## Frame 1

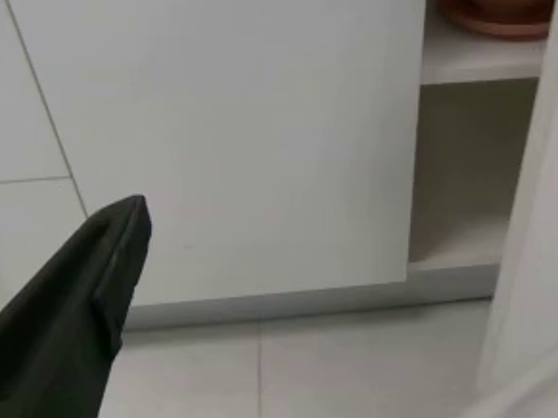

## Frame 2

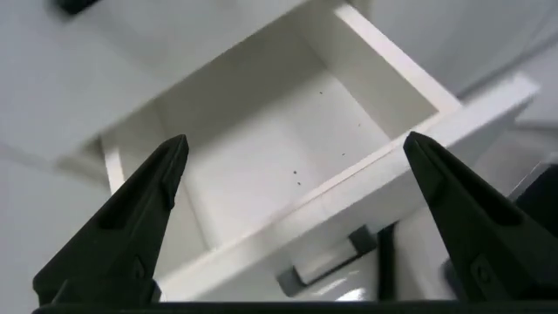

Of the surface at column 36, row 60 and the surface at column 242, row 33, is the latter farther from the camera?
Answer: yes
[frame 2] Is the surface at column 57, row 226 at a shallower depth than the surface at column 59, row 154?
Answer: no
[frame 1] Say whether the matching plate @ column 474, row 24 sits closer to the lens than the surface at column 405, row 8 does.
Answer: no
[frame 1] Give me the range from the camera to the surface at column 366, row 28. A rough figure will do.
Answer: 614 mm
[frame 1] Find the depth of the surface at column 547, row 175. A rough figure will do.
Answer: 525 mm
